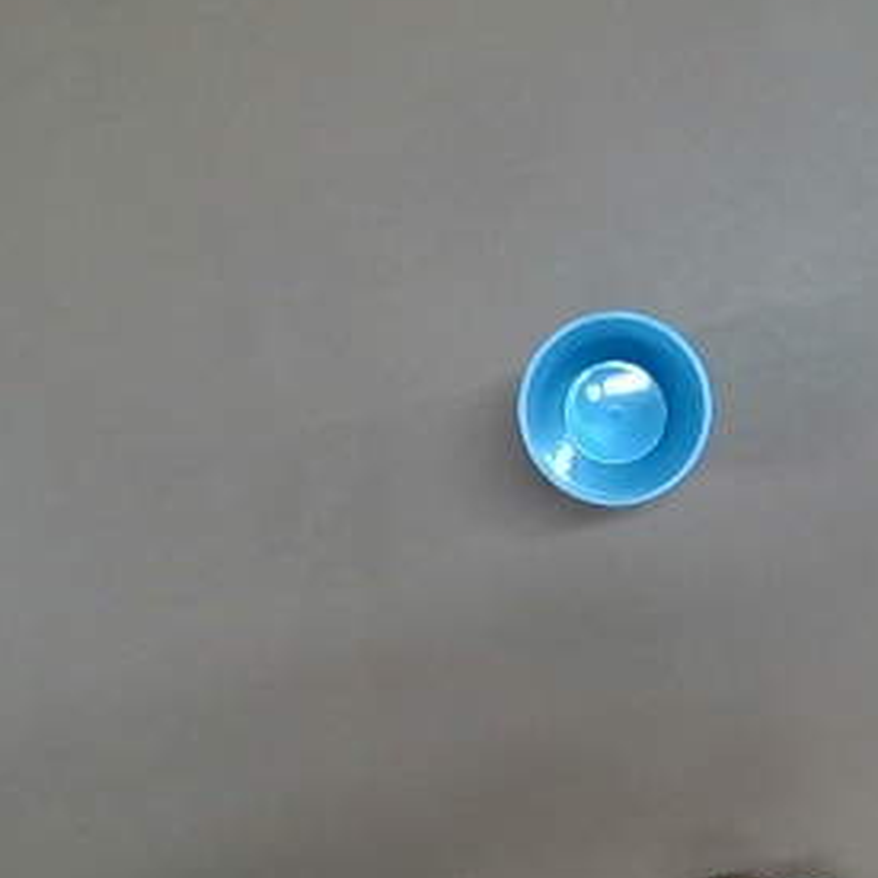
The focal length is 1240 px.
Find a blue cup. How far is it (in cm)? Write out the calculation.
Pixel: (617, 394)
Edges: (571, 495), (657, 324)
Apparent size = sqrt((657 - 571)^2 + (495 - 324)^2) = 191 px
Real size: about 9.1 cm
Depth = focal length * real size / apparent size = 1240 * 9.1 / 191 = 59.1 cm
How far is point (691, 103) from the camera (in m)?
0.611
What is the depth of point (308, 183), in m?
0.619
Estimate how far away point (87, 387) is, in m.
0.634
